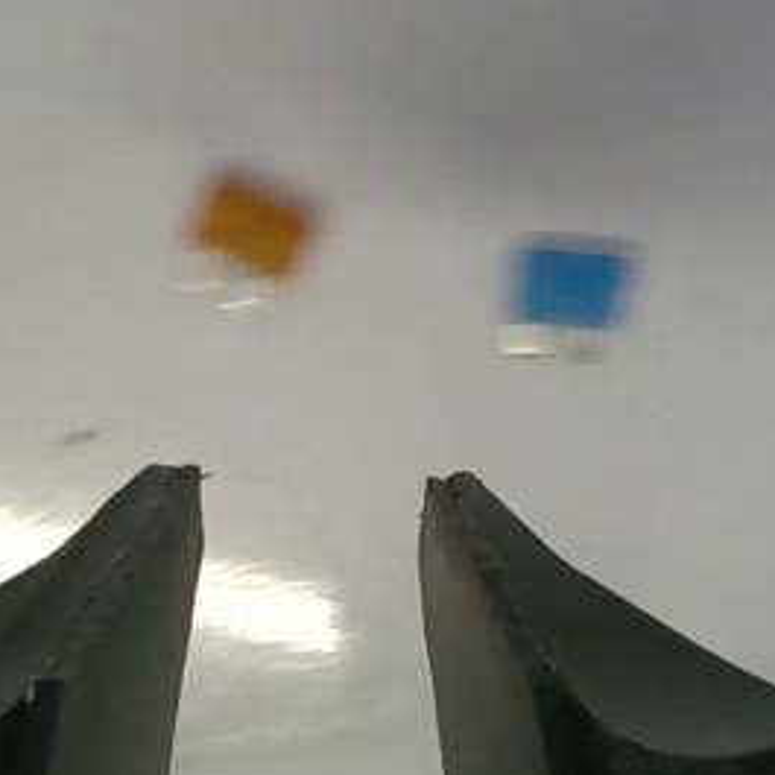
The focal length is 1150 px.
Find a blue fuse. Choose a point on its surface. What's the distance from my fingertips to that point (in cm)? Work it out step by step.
Where the fingertips would meet: pixel (286, 495), depth ≈ 14.9 cm
Blue fuse: pixel (571, 288), depth ≈ 19.4 cm
Forward = object depth - fingertip depth = 19.4 - 14.9 = 4.5 cm
Right of the fingertips ≈ 4.6 cm
Down from the fingertips ≈ -2.9 cm
Total distance = √(forward² + right² + down²) = √(4.5² + 4.6² + (-2.9)²) = 7.1 cm
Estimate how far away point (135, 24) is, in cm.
18.0
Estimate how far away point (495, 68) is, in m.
0.182
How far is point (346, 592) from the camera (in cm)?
21.6
